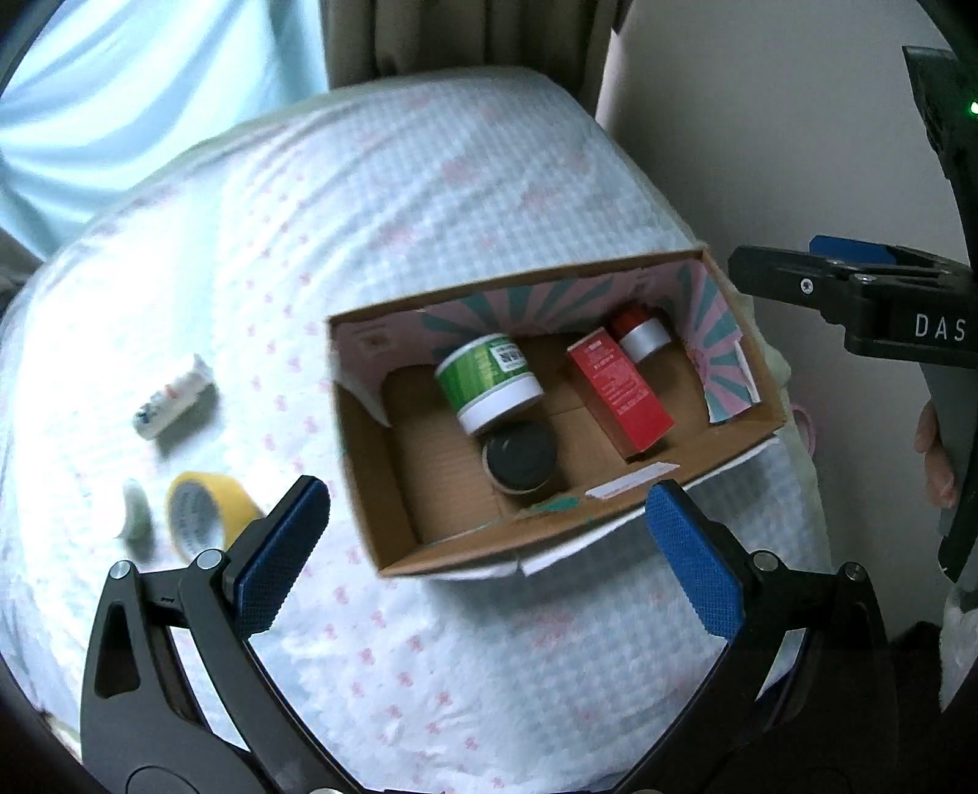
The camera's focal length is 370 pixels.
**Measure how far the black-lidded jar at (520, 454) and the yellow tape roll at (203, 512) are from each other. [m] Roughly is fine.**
Around 0.30 metres.

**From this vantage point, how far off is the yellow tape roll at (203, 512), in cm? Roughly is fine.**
Around 26 centimetres.

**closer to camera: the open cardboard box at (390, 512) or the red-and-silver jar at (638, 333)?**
The open cardboard box.

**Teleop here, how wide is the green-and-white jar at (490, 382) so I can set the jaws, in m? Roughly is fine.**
Around 0.06 metres.

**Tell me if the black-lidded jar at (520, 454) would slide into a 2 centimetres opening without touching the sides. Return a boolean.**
False

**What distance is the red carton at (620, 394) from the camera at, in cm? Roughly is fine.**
Around 27 centimetres.

